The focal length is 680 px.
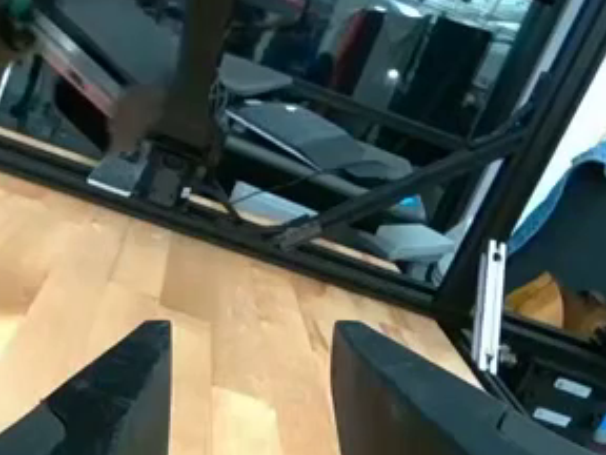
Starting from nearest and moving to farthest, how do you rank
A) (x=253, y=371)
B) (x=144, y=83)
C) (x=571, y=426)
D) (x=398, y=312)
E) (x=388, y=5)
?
(x=144, y=83) < (x=253, y=371) < (x=398, y=312) < (x=571, y=426) < (x=388, y=5)

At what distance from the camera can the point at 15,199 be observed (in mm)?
644

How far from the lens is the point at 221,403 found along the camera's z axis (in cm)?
45.9

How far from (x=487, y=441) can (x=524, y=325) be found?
87.5 cm

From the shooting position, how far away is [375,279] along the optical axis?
845 mm

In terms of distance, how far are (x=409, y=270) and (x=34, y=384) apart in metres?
0.659

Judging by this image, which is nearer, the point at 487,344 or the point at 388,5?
the point at 487,344

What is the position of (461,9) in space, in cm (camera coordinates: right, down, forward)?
(82.5, -116.0, 381.8)

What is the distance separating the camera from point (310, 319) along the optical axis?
2.202ft

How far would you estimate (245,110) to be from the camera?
1.155 meters

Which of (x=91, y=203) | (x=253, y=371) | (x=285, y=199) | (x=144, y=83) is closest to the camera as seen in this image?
(x=144, y=83)

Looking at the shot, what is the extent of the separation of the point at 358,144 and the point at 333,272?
1.842 feet

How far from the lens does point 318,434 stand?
18.74 inches

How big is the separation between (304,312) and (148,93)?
0.513m

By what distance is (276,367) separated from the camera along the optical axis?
547 millimetres

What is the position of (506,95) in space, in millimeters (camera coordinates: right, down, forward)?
(1071, -709, 3903)

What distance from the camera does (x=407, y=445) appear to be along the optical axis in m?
0.080

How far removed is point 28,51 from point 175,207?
58.9cm

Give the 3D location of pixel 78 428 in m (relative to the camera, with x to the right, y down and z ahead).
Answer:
(-0.023, 0.020, 0.066)

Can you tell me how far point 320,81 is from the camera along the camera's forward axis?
387.5 cm

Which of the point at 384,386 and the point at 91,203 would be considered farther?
the point at 91,203

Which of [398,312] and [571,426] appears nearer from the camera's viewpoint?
[398,312]

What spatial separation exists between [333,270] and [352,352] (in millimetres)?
719
